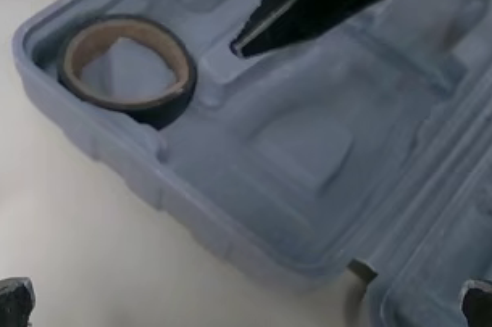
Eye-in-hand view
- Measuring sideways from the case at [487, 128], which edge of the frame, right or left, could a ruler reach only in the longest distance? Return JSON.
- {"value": "left"}
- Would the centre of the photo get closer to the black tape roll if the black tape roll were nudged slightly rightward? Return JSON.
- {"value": "yes"}
